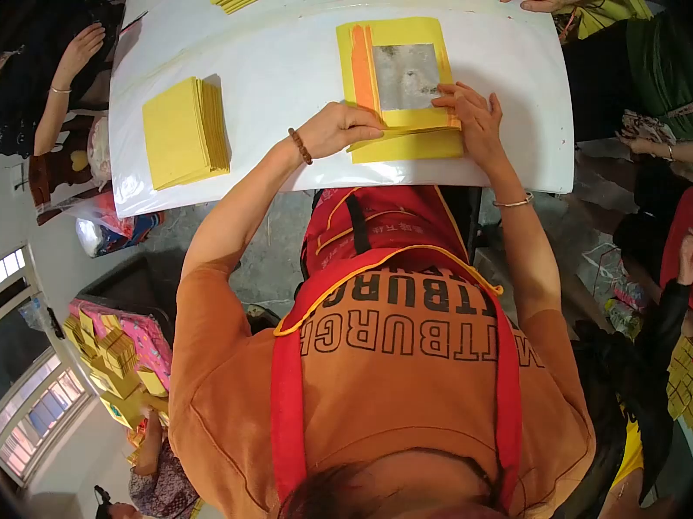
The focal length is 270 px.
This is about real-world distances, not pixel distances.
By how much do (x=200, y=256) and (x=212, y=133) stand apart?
214 millimetres

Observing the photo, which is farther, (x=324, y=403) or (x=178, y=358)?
(x=178, y=358)

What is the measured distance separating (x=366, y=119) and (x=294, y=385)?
0.982 ft

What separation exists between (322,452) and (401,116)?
1.261 ft

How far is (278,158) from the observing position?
0.29 metres

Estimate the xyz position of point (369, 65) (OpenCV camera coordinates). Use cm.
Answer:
(3.2, -27.7, 30.5)

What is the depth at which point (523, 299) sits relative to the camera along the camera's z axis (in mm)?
292

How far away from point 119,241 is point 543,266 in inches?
87.26

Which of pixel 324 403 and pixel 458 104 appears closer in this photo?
pixel 324 403

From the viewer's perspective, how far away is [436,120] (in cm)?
31.2

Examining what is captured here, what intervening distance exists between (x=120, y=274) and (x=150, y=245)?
1.202ft

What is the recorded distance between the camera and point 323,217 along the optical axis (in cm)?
64.2

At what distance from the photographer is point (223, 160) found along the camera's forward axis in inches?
15.38

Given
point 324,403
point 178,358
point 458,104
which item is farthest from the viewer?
point 458,104

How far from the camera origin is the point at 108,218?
2.773 ft

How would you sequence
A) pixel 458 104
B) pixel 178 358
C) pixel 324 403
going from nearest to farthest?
pixel 324 403
pixel 178 358
pixel 458 104

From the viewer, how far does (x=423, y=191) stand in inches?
18.35

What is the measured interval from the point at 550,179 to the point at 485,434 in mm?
400

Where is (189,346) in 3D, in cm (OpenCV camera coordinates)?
(-13.3, 7.4, 18.9)

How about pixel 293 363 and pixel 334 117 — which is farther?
pixel 334 117

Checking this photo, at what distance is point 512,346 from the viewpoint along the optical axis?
17.2cm

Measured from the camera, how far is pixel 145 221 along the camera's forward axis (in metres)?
1.35

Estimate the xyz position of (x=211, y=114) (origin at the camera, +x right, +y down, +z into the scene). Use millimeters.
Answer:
(-224, -242, 353)
